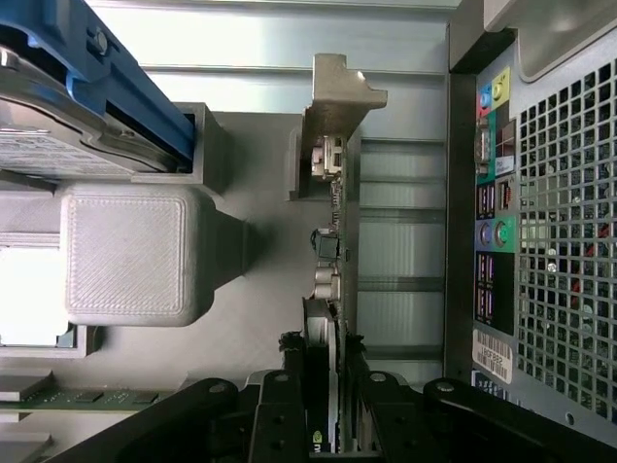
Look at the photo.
Compute the depth difference, the tray at (260, 191) minus pixel (140, 138). (Unit: cm) Just the number.
8
Pixel (171, 333) vs the gpu at (334, 251): is the first one nearer the camera? (yes/no)
No.
Does pixel (141, 257) or pixel (255, 357) sit farther from the camera?
pixel (255, 357)
How much further away from here is pixel (325, 205) than pixel (291, 436)? (Unit: cm) Just the number.
14
Would you say pixel (462, 237) lies more than 8.6 centimetres from where the camera is? (yes/no)
Yes.
